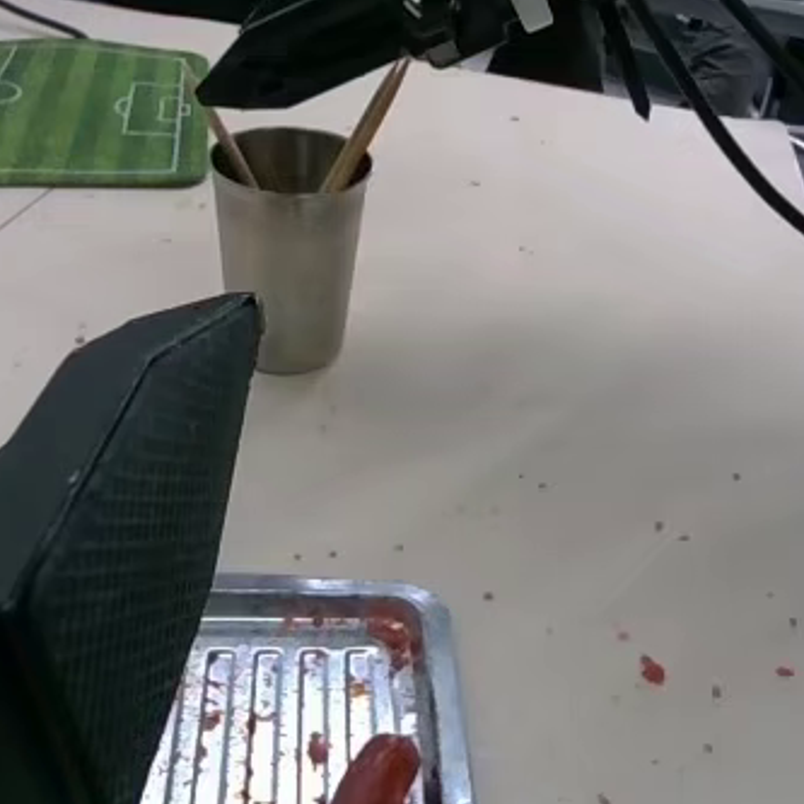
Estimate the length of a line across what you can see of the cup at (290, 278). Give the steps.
Real size: about 9.8 cm
Opposite edges: (290, 129), (290, 373)
Size in pixels = 373 - 129 = 244 px
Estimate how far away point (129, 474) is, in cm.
6.8
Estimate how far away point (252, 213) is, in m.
0.34
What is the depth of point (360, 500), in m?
0.33
